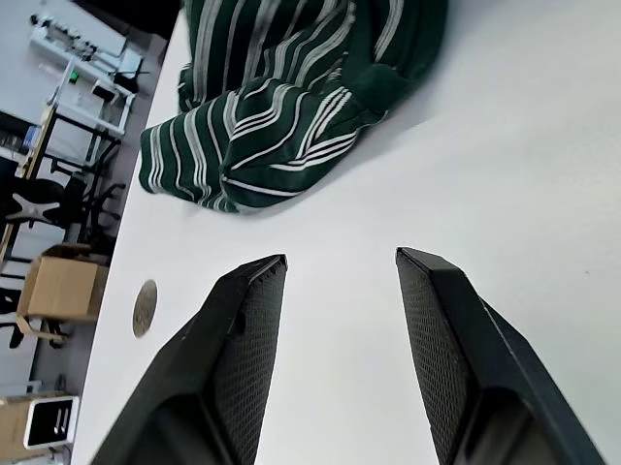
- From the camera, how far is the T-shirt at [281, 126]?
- 0.220 metres.
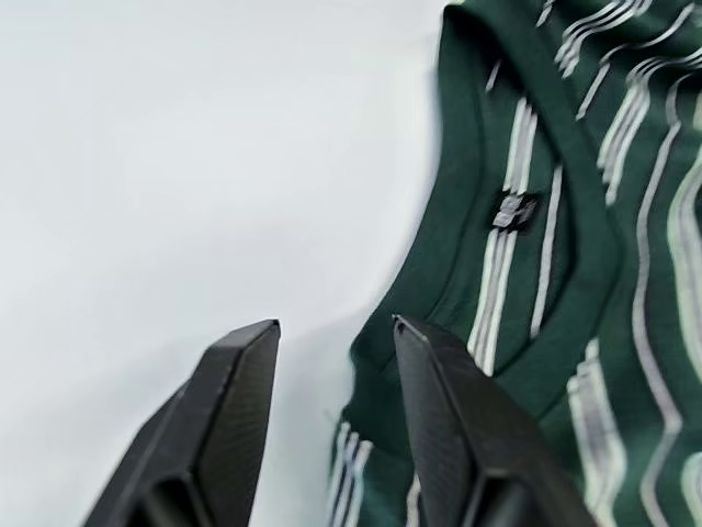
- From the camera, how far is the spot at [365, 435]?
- 0.112 metres.
